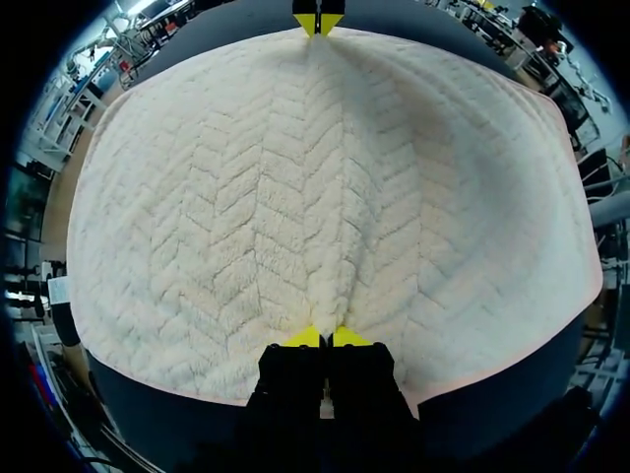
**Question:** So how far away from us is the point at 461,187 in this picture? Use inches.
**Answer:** I'd estimate 4.0 in.

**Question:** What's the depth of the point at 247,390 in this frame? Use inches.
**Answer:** Roughly 3.3 in from the viewpoint.

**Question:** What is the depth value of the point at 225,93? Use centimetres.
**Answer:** The point at 225,93 sits about 11.5 cm away.

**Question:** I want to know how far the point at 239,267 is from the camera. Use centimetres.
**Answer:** Roughly 9.5 cm.

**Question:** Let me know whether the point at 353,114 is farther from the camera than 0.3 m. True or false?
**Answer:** false

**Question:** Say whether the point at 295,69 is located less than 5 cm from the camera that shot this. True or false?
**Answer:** false

